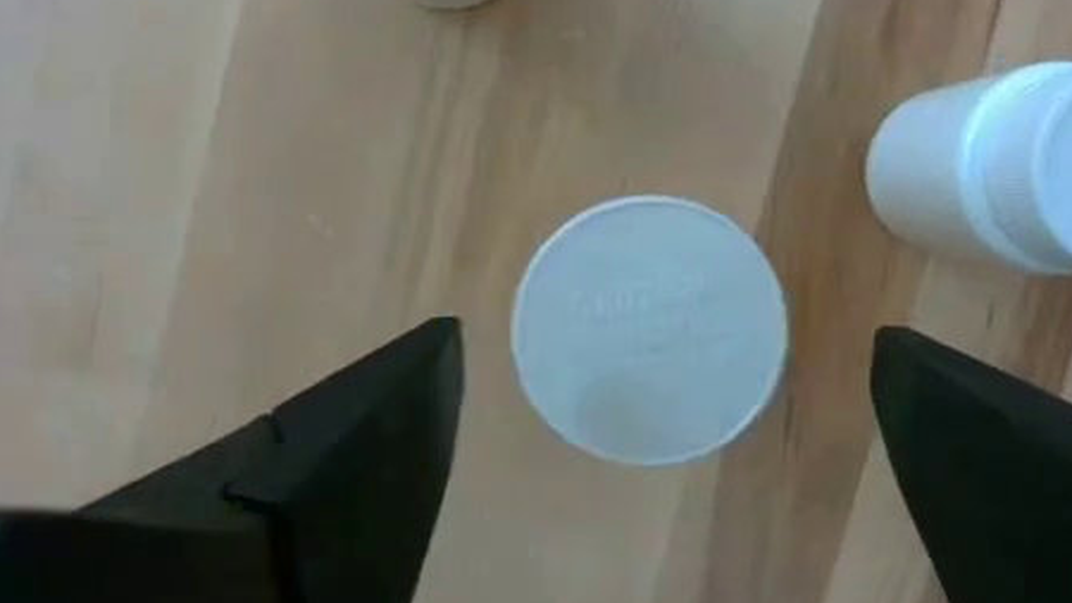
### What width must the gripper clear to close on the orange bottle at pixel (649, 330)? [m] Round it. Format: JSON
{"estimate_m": 0.04}

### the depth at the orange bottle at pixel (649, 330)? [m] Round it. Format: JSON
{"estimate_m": 0.12}

